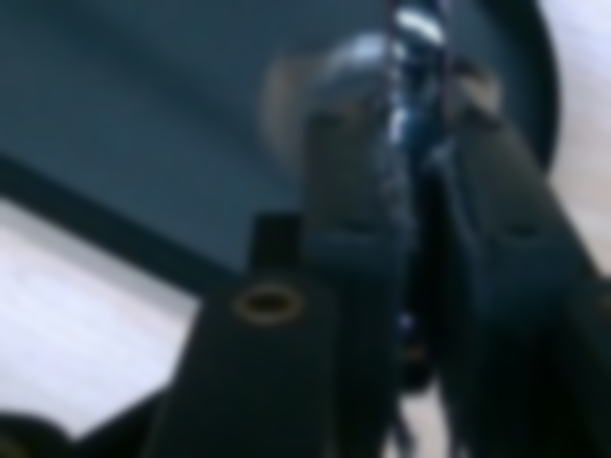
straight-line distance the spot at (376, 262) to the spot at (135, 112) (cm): 25
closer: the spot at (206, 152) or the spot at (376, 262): spot at (376, 262)
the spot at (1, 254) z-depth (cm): 32
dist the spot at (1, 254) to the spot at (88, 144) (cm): 5
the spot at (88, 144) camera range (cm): 32
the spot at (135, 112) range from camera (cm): 31
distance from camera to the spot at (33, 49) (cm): 32
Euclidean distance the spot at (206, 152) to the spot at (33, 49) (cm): 8
